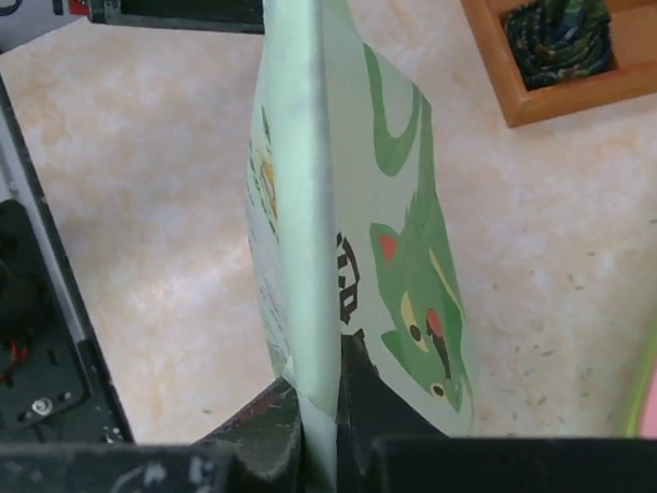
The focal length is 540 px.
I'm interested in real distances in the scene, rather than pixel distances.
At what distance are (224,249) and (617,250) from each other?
0.337 metres

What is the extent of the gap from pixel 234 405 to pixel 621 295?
13.05 inches

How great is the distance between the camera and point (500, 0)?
1.701 ft

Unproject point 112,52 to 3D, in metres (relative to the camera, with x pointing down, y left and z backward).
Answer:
(-0.190, 0.212, -0.545)

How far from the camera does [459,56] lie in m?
0.509

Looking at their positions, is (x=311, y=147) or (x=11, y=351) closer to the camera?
(x=311, y=147)

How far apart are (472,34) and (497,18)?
0.181ft

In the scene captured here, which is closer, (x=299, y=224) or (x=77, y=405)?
(x=299, y=224)

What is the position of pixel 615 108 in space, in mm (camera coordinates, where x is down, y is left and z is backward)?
(-124, -260, -480)

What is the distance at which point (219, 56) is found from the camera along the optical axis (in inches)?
20.95

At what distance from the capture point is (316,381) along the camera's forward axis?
0.100 m

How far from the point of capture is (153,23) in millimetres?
206

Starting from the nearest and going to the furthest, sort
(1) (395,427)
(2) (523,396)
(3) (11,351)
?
(1) (395,427)
(2) (523,396)
(3) (11,351)

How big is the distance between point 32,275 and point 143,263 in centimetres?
9.5

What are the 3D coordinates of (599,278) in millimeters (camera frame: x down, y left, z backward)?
(27, -226, -439)

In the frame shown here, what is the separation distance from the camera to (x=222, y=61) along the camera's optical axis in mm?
530

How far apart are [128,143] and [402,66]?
0.267 metres

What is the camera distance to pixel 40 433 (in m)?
0.438

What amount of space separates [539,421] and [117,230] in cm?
39.4

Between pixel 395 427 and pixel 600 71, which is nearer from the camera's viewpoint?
pixel 395 427

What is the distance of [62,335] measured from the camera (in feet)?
1.501

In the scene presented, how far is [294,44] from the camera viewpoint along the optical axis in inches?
3.89

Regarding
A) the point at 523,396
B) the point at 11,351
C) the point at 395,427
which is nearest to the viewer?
the point at 395,427
